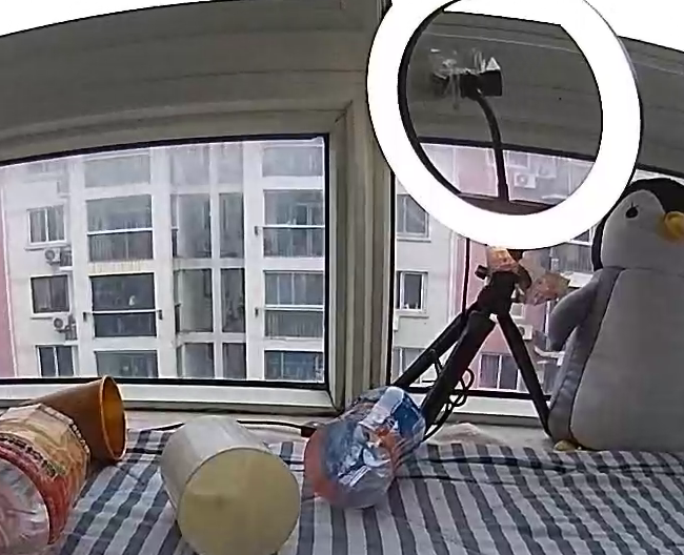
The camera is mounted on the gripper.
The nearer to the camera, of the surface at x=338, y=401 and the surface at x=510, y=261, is the surface at x=510, y=261.
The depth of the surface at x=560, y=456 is 535 mm.
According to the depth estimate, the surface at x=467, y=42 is 611 mm from the camera.
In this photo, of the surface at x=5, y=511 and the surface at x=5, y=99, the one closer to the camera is the surface at x=5, y=511.
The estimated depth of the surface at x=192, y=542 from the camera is 335 mm.
